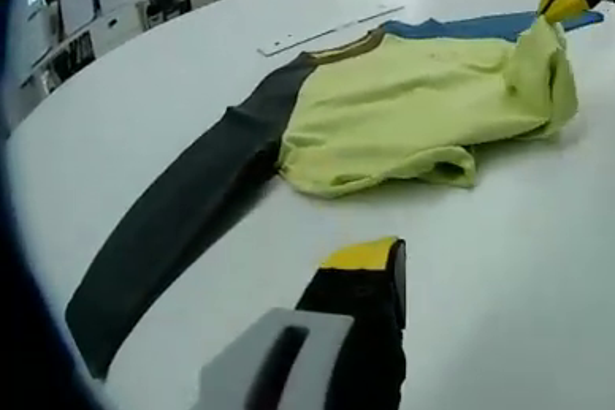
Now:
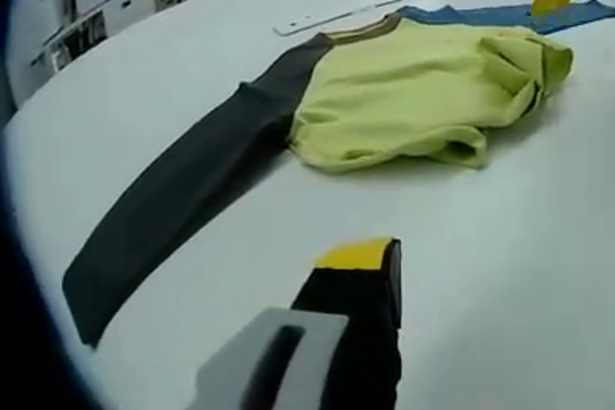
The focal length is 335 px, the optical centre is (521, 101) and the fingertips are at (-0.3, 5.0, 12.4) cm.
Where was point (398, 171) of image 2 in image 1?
[389, 194]
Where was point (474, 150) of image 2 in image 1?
[463, 170]
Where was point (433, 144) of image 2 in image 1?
[421, 166]
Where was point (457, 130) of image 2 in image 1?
[444, 151]
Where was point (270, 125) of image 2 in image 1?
[259, 151]
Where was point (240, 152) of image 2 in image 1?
[231, 179]
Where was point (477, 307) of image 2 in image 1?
[478, 326]
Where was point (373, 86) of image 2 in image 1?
[360, 106]
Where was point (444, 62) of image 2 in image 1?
[430, 79]
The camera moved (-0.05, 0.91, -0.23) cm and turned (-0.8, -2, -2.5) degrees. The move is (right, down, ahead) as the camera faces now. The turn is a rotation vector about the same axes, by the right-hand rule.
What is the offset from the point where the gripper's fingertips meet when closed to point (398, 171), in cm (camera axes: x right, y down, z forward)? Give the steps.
Same point in image 1: (389, 194)
Lens distortion: too large to triangulate
Depth by eye ≈ 22.8 cm
Right of the camera ≈ -8.9 cm
Down from the camera ≈ 5.1 cm
From the fingertips = (right, down, depth) − fingertips = (-8.9, 5.1, 22.8) − (-0.3, 5.0, 12.4) = (-8.6, 0.1, 10.4) cm
If I closed now, would that point be between the fingertips? no
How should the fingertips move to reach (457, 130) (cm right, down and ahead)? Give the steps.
Same point in image 1: (444, 151)
Lens distortion: too large to triangulate
Depth by eye ≈ 24.1 cm
Right of the camera = (x − centre x) × depth / focal length = (457 − 521) × 24.1 / 335 = -4.6 cm
Down from the camera = (y − centre y) × depth / focal length = (130 − 101) × 24.1 / 335 = 2.1 cm
From the fingertips = (right, down, depth) − fingertips = (-4.6, 2.1, 24.1) − (-0.3, 5.0, 12.4) = (-4.3, -2.9, 11.7) cm
If I closed now, would that point be between the fingertips? no
